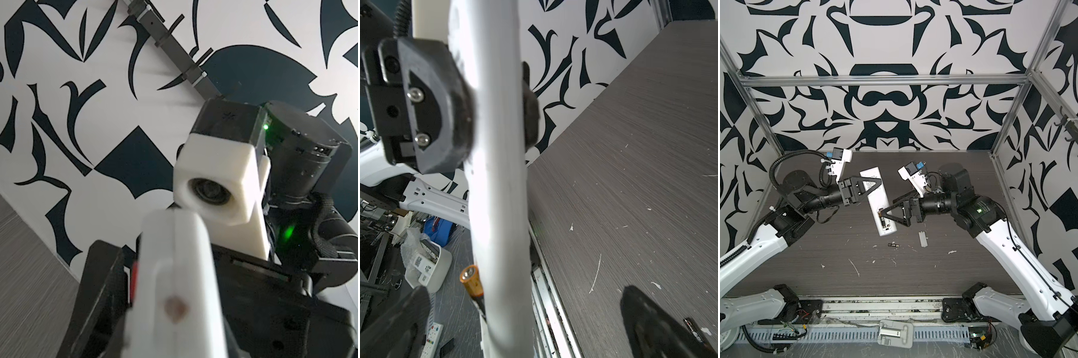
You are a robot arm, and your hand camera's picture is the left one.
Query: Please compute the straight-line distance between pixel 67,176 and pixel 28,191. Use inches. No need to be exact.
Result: approx 4 inches
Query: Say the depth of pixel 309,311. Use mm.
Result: Roughly 166 millimeters from the viewpoint.
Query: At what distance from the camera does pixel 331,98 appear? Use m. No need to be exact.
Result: Somewhere near 0.66 meters.
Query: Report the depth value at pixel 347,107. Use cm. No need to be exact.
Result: Roughly 66 centimeters from the viewpoint.
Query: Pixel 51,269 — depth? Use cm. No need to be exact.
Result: The depth is 68 centimeters.
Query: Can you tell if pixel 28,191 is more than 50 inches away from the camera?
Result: Nope.
